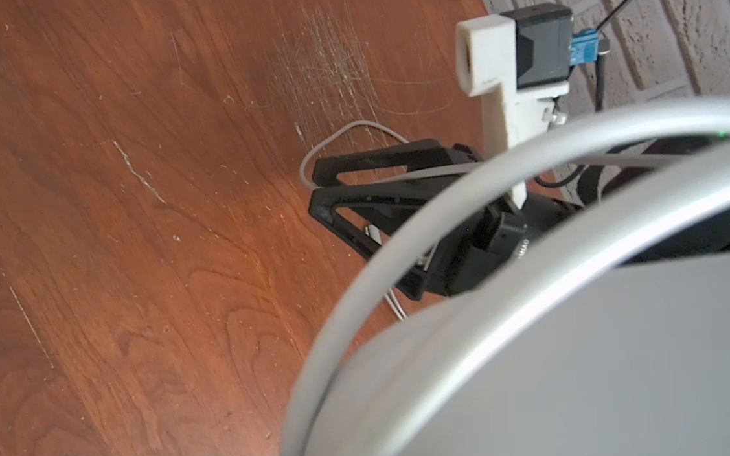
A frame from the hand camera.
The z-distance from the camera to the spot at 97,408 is 25 cm.
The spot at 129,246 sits 28 cm from the camera.
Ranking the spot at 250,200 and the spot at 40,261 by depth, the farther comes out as the spot at 250,200.
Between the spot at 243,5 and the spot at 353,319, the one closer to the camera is the spot at 353,319.
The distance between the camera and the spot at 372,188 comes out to 24 cm.
